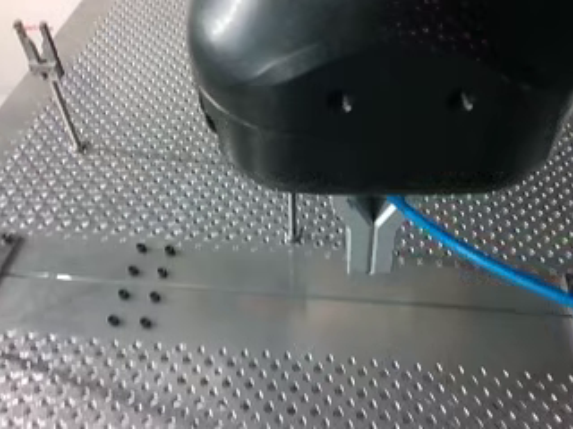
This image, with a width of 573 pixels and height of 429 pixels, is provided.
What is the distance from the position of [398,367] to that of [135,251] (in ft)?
0.985

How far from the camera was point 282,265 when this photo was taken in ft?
1.895

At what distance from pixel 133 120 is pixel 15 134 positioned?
0.145 meters

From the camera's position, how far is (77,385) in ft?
1.614

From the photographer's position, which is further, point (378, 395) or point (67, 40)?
point (67, 40)

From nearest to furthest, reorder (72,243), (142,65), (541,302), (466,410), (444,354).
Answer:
(466,410)
(444,354)
(541,302)
(72,243)
(142,65)

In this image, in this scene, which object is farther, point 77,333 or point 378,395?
point 77,333

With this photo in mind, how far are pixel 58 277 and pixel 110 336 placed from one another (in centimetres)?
9.7

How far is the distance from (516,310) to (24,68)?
179.6cm

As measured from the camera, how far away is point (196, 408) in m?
0.475

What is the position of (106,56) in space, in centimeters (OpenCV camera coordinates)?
(-26.9, -23.8, 85.4)

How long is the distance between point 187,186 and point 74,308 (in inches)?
7.48

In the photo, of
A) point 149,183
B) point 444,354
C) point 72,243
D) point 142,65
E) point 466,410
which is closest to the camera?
point 466,410

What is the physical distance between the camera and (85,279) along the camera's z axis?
0.570m

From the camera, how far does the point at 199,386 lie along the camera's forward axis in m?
0.487

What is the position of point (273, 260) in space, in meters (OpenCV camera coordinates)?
(-0.014, 0.049, 0.582)

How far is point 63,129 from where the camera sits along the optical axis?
2.407 feet

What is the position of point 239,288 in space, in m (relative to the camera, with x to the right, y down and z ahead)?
(-0.048, 0.076, 0.559)

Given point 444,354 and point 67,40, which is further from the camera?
point 67,40

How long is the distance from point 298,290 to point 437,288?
145 millimetres

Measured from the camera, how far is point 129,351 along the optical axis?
512mm

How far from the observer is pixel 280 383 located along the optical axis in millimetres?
488

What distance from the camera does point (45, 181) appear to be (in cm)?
67.0
